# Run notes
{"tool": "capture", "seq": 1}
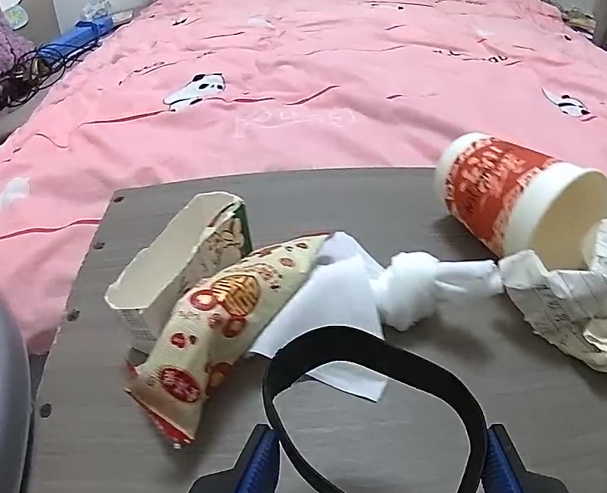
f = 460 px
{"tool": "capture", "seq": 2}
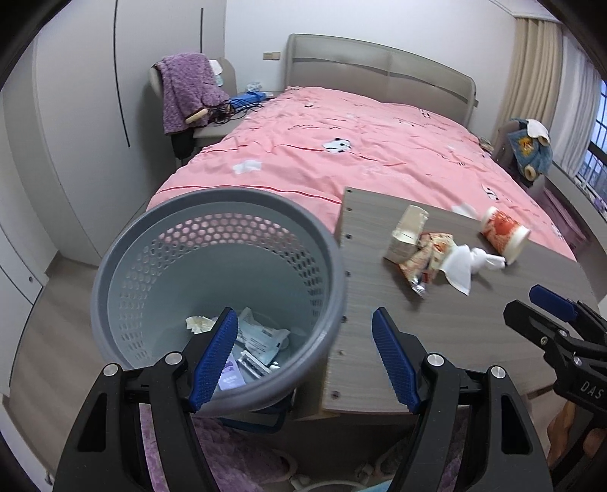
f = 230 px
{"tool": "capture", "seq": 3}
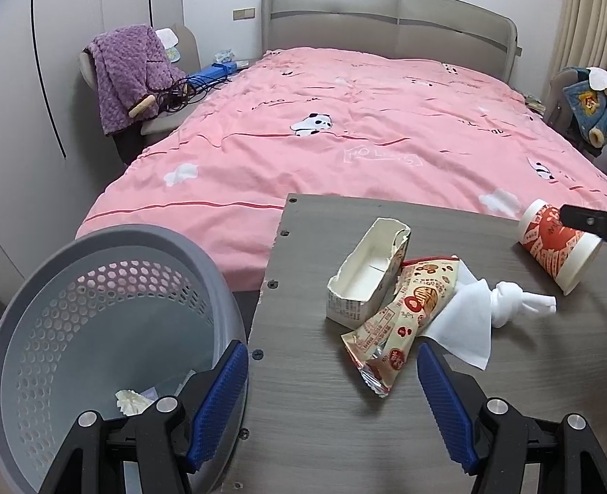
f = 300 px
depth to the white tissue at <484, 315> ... 171 mm
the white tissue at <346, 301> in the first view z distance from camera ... 191 mm
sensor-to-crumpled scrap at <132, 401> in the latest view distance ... 299 mm
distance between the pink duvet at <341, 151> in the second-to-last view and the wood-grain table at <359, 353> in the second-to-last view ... 580 mm
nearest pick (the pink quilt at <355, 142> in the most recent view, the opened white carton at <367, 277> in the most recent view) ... the opened white carton
